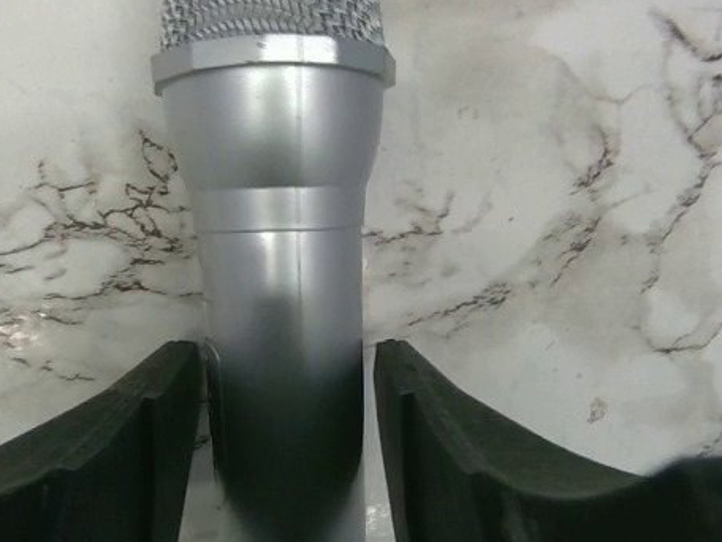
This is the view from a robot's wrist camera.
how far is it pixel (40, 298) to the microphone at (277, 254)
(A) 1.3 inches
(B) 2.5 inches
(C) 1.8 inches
(B)

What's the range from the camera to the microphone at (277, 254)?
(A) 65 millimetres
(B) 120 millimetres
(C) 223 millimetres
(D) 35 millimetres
(B)

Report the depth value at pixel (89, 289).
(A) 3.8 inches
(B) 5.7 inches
(B)

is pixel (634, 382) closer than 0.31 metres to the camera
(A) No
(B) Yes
(B)

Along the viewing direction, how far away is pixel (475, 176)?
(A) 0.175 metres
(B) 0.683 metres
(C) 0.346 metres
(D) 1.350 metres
(A)

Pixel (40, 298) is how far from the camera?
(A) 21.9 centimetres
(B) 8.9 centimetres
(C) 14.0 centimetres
(C)

